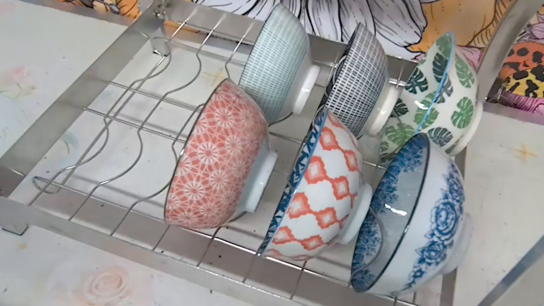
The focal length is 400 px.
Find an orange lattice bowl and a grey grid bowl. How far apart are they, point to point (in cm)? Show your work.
Orange lattice bowl: pixel (321, 192), depth ~ 25.7 cm
Grey grid bowl: pixel (358, 74), depth ~ 33.0 cm
Gap in the image plane ~ 9.7 cm
Depth gap = 33.0 - 25.7 = 7.3 cm
Total distance = sqrt(gap in the image plane**2 + depth gap**2) = sqrt(9.7**2 + 7.3**2) = 12.1 cm
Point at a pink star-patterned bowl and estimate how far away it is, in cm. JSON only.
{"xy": [215, 152], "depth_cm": 26.7}
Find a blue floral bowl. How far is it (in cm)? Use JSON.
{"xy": [424, 217], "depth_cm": 24.1}
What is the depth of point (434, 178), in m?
0.247
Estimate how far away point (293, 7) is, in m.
0.509
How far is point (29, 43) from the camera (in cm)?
51.0
